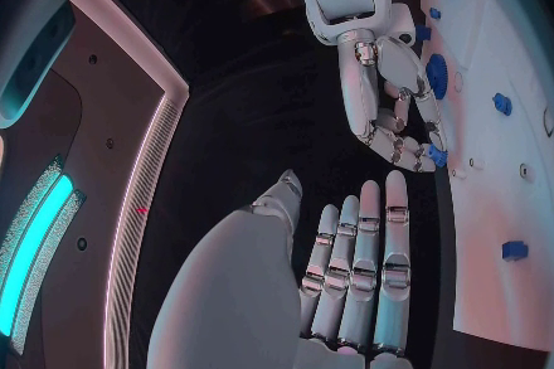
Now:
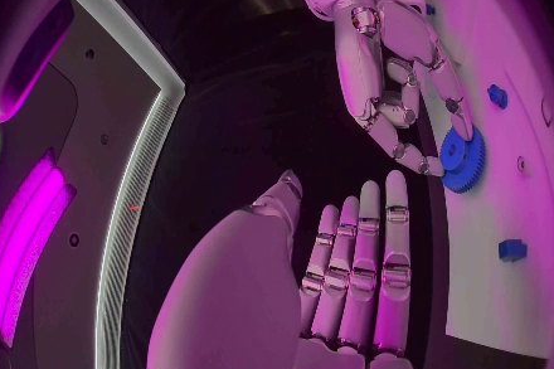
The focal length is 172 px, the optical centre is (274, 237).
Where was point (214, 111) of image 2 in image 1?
[219, 112]
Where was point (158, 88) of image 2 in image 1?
[161, 91]
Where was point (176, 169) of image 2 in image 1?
[182, 171]
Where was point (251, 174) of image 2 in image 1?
[257, 174]
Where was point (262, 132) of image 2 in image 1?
[267, 133]
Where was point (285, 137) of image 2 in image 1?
[290, 137]
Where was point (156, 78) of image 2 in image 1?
[160, 81]
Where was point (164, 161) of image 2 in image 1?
[170, 164]
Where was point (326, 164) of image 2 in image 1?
[332, 163]
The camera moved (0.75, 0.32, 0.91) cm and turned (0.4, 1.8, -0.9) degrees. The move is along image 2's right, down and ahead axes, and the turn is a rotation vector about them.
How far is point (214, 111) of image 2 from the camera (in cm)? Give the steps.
Same point in image 1: (219, 112)
Lens distortion: too large to triangulate
Depth by eye ≈ 104.5 cm
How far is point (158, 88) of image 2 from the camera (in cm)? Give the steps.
Same point in image 1: (161, 91)
Lens distortion: too large to triangulate
Depth by eye ≈ 113.0 cm
